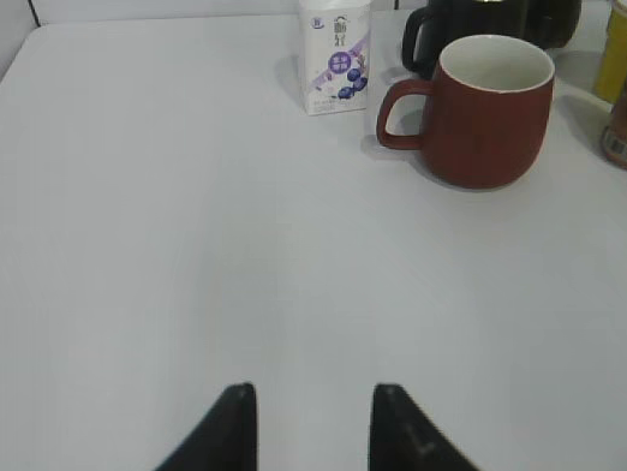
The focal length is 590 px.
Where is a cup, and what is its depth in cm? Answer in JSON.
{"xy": [471, 95], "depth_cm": 38.5}
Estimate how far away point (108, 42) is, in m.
0.614
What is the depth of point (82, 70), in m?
0.578
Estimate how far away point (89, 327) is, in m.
0.364
